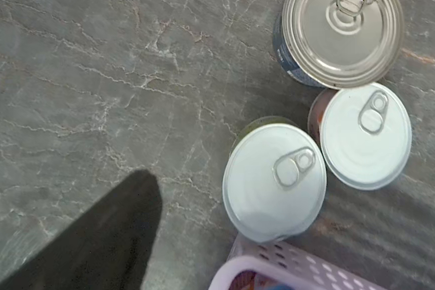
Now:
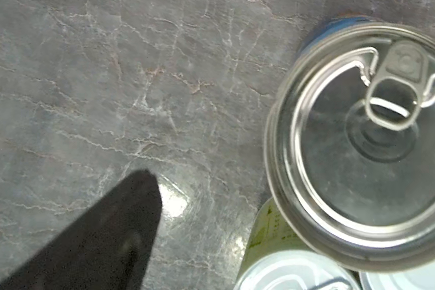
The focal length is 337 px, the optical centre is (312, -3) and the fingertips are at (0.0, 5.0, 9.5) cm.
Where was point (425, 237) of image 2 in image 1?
[366, 77]
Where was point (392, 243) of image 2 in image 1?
[348, 79]
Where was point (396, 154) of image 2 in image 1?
[352, 28]
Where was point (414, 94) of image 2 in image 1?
out of view
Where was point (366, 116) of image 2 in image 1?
[337, 5]
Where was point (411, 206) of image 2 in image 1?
[359, 57]
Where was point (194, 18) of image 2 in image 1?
out of view
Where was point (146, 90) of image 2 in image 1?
[158, 36]
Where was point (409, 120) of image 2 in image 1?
[360, 9]
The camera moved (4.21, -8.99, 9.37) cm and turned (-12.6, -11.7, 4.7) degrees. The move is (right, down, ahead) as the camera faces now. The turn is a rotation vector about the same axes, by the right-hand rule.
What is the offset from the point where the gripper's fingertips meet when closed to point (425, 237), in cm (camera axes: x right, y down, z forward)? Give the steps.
Match in image 1: (366, 77)
Lens distortion: small
Corrected for the turn = (366, 77) rotated by (12.6, 11.7, -4.7) degrees = (441, -4)
Disparity in y = -4 - 237 = -241 px
Pixels from centre = -4 - (-3) = -1 px
Depth = (focal length * move down - pixels from centre * move ahead) / disparity = (337 * (-8.99) - (-1) * 9.37) / (-241) = (-3029.63 - (-9.37)) / (-241) = -3020.26 / (-241) = 12.5 cm
Right of the camera ~ 4.2 cm
Down from the camera ~ 8.4 cm
Offset = (right, down, depth) - fingertips = (4.2, 8.4, 12.5) - (0.0, 5.0, 9.5) = (4.2, 3.4, 3.0) cm
Would the fingertips close on that exact spot? no
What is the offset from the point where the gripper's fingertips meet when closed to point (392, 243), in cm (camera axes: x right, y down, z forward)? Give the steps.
Match in image 1: (348, 79)
Lens distortion: small
Corrected for the turn = (348, 79) rotated by (12.6, 11.7, -4.7) degrees = (422, -1)
Disparity in y = -1 - 243 = -244 px
Pixels from centre = -1 - (-3) = 2 px
Depth = (focal length * move down - pixels from centre * move ahead) / disparity = (337 * (-8.99) - 2 * 9.37) / (-244) = (-3029.63 - 18.74) / (-244) = -3048.37 / (-244) = 12.5 cm
Right of the camera ~ 2.9 cm
Down from the camera ~ 8.6 cm
Offset = (right, down, depth) - fingertips = (2.9, 8.6, 12.5) - (0.0, 5.0, 9.5) = (2.9, 3.6, 3.0) cm
Would the fingertips close on that exact spot? no
